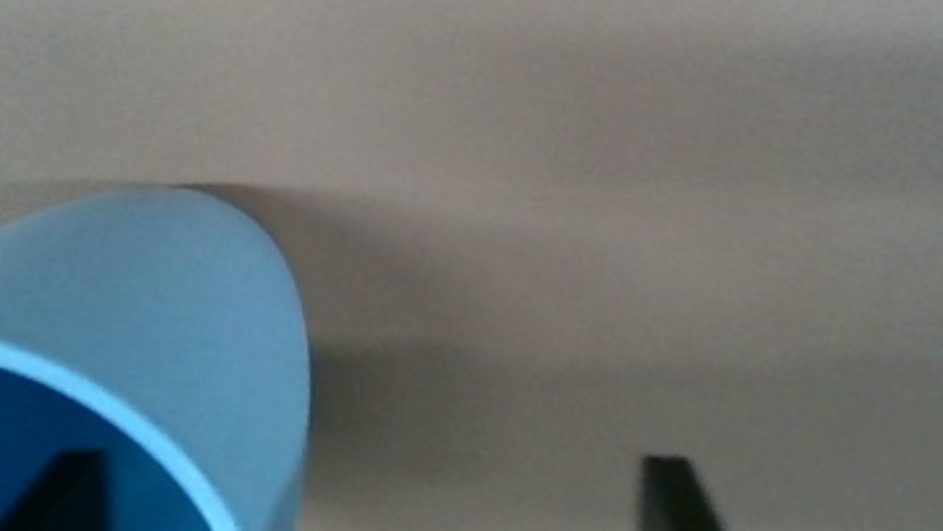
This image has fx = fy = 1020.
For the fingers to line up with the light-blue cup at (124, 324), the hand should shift 3.1cm to the left.
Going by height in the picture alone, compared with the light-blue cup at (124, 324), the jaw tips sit lower.
